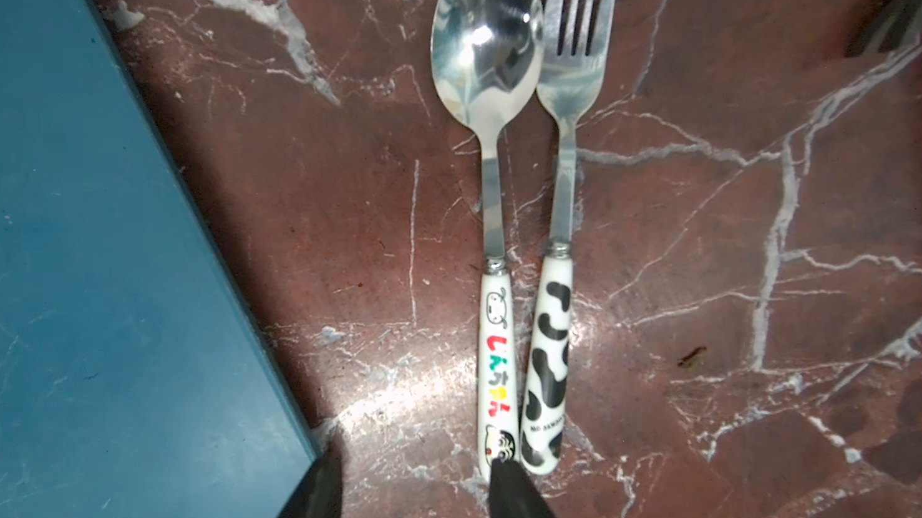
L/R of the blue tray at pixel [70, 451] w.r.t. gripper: left
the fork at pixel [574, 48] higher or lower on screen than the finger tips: higher
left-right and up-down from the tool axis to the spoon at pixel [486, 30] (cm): 2.2 to the right and 8.4 up
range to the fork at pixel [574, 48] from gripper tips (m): 0.135
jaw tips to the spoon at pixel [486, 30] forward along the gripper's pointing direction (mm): 81
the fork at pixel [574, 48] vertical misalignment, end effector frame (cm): 7.9 up
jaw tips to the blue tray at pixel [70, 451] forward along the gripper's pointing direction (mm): 57
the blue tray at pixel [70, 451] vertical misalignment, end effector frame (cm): 6.4 down
